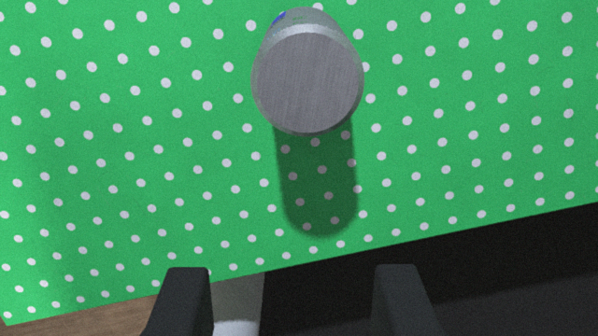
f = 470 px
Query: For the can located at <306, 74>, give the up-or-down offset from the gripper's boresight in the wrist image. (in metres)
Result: 0.005 m up
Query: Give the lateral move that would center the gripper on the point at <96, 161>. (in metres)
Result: 0.173 m left
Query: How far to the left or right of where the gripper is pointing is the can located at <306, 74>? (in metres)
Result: 0.009 m right
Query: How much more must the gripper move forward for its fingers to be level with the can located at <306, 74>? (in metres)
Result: About 0.183 m
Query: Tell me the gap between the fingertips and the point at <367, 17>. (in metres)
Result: About 0.312 m
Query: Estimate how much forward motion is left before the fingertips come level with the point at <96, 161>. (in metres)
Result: About 0.306 m
